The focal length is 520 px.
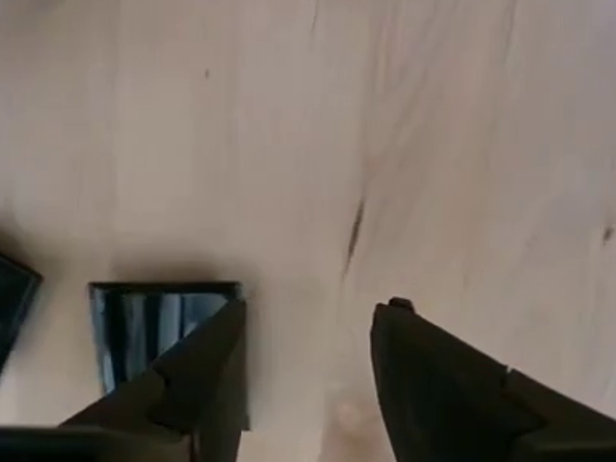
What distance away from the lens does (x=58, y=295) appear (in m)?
0.215

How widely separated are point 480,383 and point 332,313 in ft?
0.463

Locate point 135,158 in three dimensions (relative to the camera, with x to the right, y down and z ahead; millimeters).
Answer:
(-70, -29, 204)

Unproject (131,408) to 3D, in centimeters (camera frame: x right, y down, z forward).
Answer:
(-2.1, 2.1, 6.1)

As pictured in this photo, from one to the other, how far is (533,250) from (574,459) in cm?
16.7

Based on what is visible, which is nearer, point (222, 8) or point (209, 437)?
point (209, 437)

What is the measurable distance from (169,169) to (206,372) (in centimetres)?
14.5

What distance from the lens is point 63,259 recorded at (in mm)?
212

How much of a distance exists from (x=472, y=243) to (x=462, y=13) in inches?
3.27

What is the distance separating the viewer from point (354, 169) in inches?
7.93

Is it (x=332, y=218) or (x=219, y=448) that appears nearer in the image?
(x=219, y=448)

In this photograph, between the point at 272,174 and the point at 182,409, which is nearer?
the point at 182,409

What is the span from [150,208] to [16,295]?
69 mm

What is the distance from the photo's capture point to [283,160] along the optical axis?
7.94 inches

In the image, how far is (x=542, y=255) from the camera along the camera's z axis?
0.673 ft

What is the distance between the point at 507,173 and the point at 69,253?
0.580 ft

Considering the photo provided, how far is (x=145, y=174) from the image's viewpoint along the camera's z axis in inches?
8.06

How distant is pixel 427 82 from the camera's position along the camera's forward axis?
0.641 feet

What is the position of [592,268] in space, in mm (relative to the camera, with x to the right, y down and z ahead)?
(104, 14, 205)

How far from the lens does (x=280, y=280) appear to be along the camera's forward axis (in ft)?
0.690

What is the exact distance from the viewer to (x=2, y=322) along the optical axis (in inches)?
8.23
